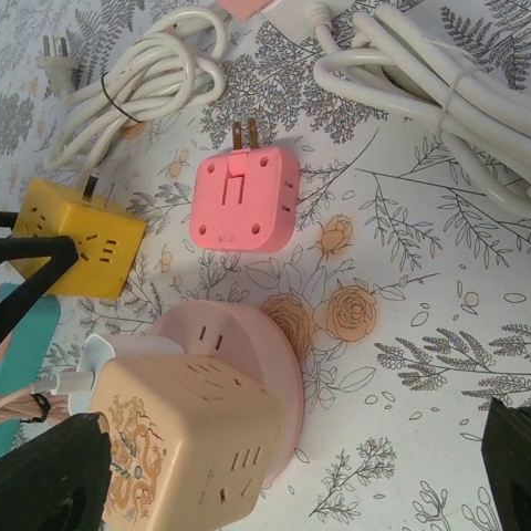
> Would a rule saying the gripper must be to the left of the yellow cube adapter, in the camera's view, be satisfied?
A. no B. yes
A
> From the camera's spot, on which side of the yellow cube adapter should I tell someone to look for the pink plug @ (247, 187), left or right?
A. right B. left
A
